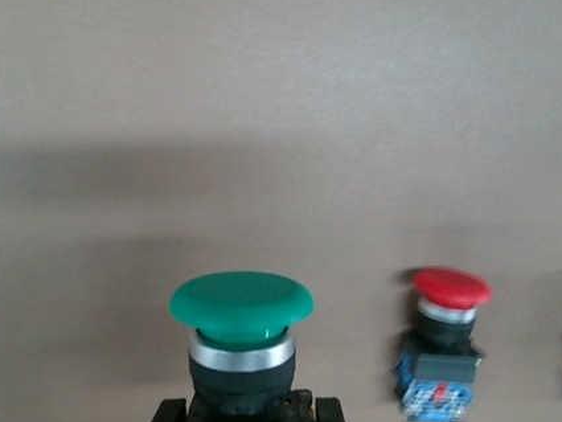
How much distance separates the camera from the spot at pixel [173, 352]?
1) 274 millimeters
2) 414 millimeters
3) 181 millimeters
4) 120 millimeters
1) 274 millimeters
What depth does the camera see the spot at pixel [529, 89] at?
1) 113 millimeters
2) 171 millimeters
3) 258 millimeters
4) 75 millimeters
3) 258 millimeters
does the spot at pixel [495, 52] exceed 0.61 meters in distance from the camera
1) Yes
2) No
2) No
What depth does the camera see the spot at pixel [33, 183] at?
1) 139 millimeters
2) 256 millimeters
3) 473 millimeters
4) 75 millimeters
2) 256 millimeters
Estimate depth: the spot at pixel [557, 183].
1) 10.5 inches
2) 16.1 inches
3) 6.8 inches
1) 10.5 inches
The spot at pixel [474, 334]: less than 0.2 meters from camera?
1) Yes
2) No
2) No
